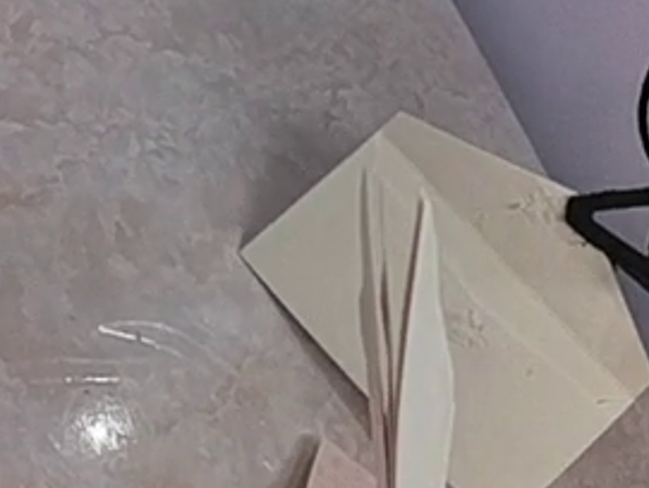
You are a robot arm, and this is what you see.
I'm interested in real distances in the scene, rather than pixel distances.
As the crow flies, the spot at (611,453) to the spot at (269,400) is 35.3 cm.
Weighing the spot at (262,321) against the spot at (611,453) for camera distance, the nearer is the spot at (262,321).
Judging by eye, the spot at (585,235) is 46.0 cm from the camera.
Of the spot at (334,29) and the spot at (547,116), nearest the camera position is the spot at (334,29).
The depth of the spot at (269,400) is 45.0 cm.
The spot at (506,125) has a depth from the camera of 83.6 cm.
